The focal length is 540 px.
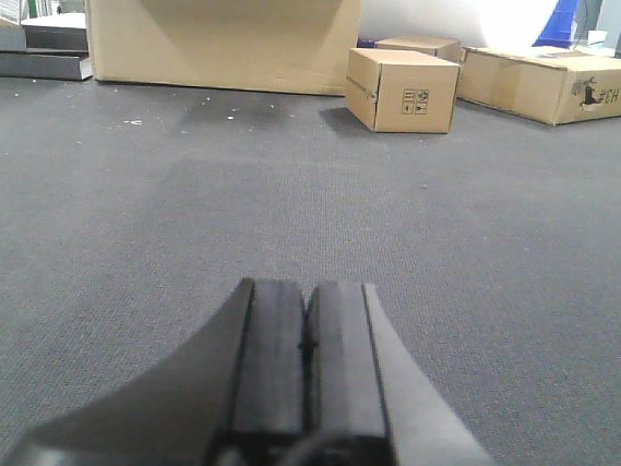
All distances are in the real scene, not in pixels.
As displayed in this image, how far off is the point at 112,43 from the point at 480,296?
2.378 feet

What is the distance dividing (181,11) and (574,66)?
609mm

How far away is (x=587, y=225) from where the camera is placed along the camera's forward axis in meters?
0.51

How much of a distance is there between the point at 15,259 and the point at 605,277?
1.411 feet

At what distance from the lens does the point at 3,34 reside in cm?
91.6

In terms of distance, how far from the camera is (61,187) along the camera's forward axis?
49.5cm

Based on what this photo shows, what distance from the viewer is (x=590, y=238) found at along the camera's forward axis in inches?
18.92

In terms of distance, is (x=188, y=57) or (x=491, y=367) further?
(x=188, y=57)

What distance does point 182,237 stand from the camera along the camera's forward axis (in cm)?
42.6

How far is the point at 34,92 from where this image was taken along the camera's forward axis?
2.632 ft

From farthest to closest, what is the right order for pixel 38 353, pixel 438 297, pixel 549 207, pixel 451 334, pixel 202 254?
pixel 549 207 → pixel 202 254 → pixel 438 297 → pixel 451 334 → pixel 38 353

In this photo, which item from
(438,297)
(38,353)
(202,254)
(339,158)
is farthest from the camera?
(339,158)

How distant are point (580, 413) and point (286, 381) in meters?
0.26

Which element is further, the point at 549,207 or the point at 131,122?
the point at 131,122

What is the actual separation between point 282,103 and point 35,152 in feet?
1.27

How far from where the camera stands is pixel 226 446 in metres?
0.07

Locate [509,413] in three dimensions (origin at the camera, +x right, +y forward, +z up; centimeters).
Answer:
(10.0, 28.5, -9.1)

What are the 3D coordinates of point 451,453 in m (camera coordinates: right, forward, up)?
(0.017, 0.070, -0.027)

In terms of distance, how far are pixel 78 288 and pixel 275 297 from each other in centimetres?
28.0

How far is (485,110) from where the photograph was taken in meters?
0.89

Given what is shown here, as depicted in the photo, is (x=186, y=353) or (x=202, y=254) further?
(x=202, y=254)

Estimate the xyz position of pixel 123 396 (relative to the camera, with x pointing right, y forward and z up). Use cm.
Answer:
(-2.6, 7.7, -2.3)

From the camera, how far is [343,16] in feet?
2.86
